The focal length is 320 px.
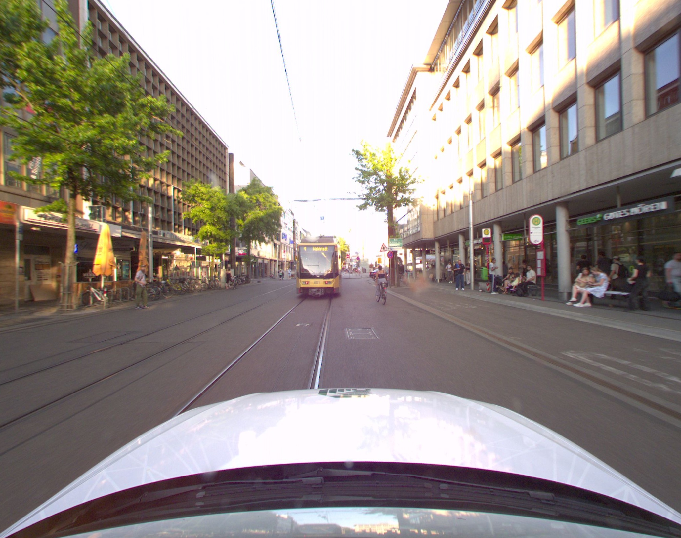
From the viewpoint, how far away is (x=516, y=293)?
14691 mm

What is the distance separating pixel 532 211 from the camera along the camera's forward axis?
1482 centimetres

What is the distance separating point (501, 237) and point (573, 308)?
10815mm

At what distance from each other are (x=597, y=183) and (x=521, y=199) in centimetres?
432

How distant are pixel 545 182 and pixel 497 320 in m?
7.32

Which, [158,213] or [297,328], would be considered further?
[158,213]

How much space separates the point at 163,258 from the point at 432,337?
26.0m

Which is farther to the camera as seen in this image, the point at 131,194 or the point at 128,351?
the point at 131,194

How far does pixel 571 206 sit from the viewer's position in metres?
13.8

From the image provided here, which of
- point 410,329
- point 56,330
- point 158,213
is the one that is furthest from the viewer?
point 158,213

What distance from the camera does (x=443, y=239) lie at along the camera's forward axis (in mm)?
28430

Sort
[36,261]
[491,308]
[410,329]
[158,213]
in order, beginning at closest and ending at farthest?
[410,329] → [491,308] → [36,261] → [158,213]

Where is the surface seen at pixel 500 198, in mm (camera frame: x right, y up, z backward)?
(8292, 3610, -16532)

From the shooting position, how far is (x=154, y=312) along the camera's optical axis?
1237 cm

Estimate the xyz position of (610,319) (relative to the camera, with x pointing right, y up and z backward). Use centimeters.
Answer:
(661, -121, -786)

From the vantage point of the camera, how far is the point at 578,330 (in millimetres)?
7378

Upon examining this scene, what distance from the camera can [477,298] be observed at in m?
15.1

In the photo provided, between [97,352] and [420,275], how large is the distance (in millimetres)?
33922

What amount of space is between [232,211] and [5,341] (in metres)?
18.4

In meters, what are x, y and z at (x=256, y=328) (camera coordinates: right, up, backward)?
(-2.23, -1.57, -8.59)

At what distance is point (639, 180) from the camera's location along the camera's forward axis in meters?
9.54

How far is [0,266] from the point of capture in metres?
13.5

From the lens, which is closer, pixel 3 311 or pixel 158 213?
pixel 3 311
